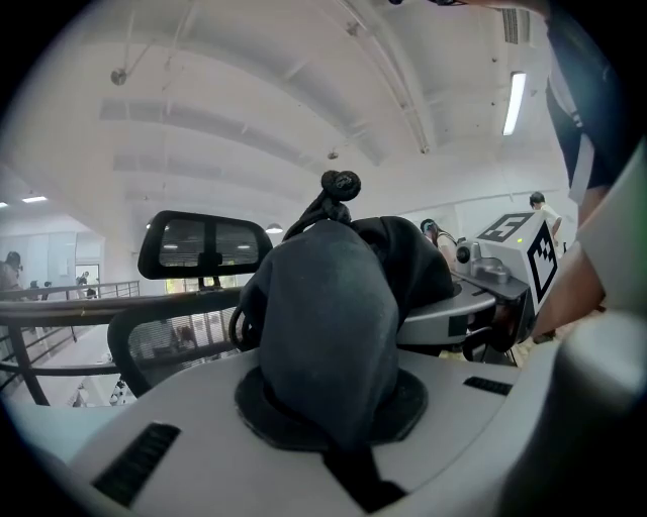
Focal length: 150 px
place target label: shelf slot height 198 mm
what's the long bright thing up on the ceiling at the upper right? a ceiling light
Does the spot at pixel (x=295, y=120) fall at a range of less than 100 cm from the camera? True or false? false
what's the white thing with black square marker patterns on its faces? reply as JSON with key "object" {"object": "fiducial marker cube"}
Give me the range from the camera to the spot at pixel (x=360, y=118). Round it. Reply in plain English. 209 cm from the camera.
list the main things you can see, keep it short black cloth-like item, office chair, railing, marker cube, desks, people, ceiling lights
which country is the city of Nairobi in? Kenya
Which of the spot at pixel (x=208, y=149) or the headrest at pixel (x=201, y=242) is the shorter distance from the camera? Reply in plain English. The headrest at pixel (x=201, y=242) is nearer the lens.
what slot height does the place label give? 198 mm
